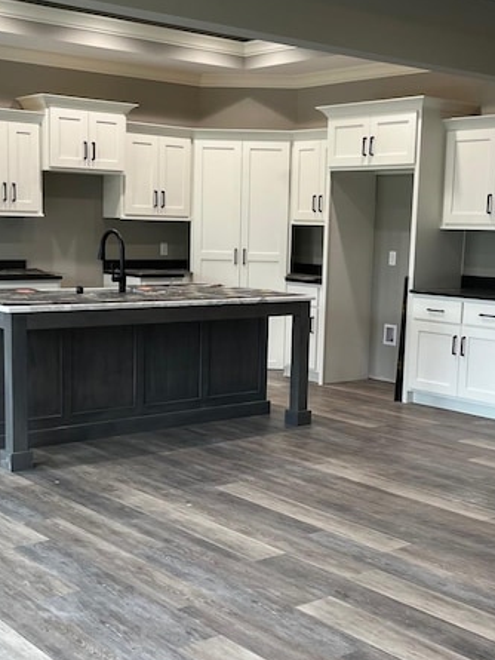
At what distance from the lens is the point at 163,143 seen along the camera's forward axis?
27.4 ft

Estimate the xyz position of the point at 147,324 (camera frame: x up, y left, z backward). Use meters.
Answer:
(0.03, 0.62, -5.69)

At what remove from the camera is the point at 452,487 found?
4985mm

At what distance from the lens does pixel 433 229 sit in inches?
289

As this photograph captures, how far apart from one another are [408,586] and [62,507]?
1748 mm

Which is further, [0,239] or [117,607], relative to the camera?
[0,239]

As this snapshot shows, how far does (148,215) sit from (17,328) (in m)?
3.54

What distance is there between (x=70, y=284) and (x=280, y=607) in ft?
18.0

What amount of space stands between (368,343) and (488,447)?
2544mm

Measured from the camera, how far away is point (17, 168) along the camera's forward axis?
24.7 feet

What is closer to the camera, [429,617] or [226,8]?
[429,617]

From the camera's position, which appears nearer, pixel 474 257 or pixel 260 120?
pixel 474 257

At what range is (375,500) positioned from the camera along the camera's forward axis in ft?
15.4

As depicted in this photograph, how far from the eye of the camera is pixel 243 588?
352 centimetres

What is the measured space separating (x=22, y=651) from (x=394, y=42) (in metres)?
3.71

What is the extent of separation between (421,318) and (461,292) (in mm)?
366

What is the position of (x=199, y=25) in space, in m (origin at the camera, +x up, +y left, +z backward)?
(1.44, 0.23, -4.44)

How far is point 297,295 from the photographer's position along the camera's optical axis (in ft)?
21.1

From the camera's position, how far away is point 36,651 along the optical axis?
9.75 feet

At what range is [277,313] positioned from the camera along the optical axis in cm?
636

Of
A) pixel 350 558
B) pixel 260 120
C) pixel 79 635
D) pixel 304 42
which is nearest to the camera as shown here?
pixel 79 635

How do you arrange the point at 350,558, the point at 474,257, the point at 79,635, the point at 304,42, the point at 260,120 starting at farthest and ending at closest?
the point at 260,120, the point at 474,257, the point at 304,42, the point at 350,558, the point at 79,635

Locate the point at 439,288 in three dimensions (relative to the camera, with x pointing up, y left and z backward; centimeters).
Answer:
(33, -155, -746)
